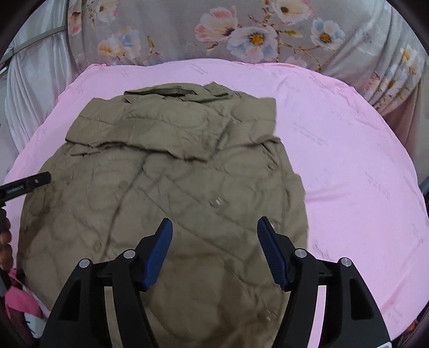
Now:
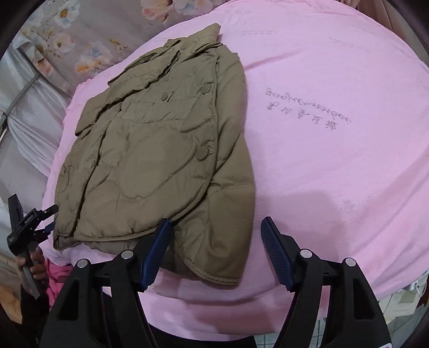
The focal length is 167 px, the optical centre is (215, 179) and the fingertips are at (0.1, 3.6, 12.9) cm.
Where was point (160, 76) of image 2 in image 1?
[210, 157]
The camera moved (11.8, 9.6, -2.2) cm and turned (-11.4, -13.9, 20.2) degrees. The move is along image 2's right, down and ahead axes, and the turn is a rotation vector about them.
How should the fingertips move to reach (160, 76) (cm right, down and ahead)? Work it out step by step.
Match in image 1: (210, 157)
Lens distortion: too large to triangulate
Depth ~ 23.8 cm
Right of the camera ~ -9.6 cm
Down from the camera ~ -17.9 cm
From the fingertips = (right, down, depth) - fingertips = (-9.6, -17.9, 23.8) - (0.1, 3.6, 12.9) = (-9.7, -21.5, 10.9) cm
Is that point where the fingertips would close? no
